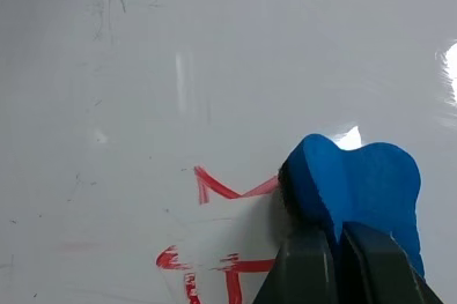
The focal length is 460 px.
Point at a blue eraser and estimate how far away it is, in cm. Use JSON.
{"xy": [368, 184], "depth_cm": 11.3}
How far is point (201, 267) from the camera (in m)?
0.105
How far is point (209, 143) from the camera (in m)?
0.122
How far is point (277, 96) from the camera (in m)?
0.134
